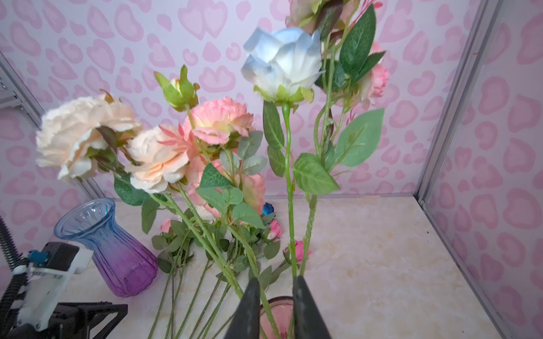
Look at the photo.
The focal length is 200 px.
Can you tell how far the purple vase at pixel (x=111, y=251) is from the camera? Use mm. 433
Give me the difference in range between pixel (x=100, y=99) and pixel (x=259, y=317), the first being farther. Use mm. 101
what depth is pixel (x=489, y=72) at
Use mm. 428
Which is the far one, pixel (x=488, y=76) or pixel (x=138, y=56)? pixel (x=138, y=56)
Could you estimate how far pixel (x=266, y=272) is from the camera? Use mm. 466
distance camera pixel (x=131, y=285)
Use mm. 474
